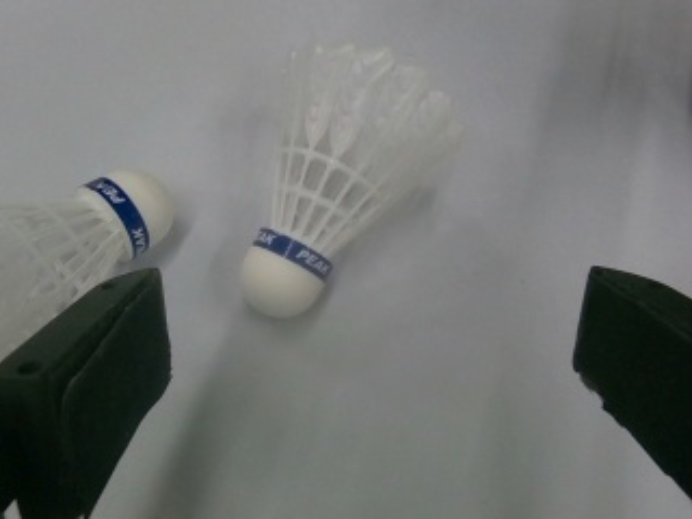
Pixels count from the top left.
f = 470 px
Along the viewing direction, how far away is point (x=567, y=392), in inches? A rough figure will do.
about 7 inches
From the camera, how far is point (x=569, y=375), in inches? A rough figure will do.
about 7 inches
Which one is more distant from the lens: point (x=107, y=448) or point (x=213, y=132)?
point (x=213, y=132)
